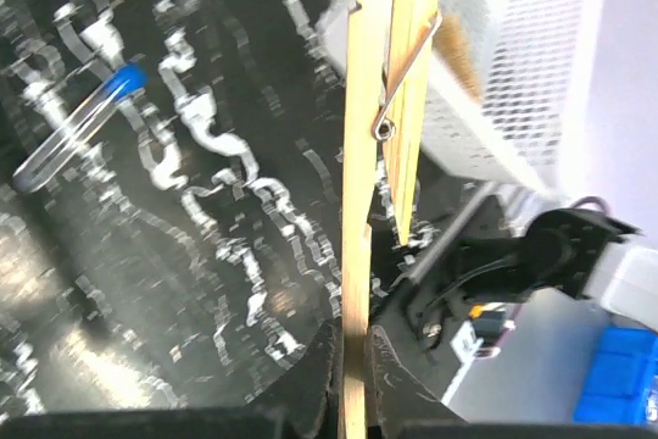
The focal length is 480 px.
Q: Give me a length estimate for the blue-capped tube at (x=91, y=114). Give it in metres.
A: 0.091
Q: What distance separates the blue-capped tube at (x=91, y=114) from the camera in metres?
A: 0.252
